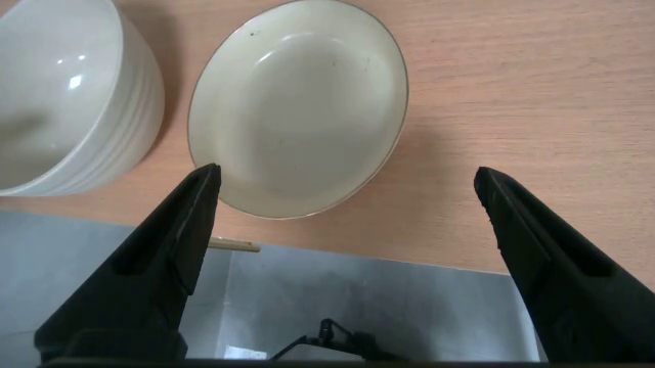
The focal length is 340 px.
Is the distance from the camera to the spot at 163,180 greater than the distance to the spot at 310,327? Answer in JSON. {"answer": false}
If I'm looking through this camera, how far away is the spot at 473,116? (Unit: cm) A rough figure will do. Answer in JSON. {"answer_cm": 20}
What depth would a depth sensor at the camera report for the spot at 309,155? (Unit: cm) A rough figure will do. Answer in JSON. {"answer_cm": 22}
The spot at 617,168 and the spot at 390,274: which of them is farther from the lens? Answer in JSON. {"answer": "spot at 390,274"}
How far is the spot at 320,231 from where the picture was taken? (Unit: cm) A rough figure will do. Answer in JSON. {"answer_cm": 20}
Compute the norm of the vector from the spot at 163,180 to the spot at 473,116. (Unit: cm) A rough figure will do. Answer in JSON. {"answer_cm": 22}
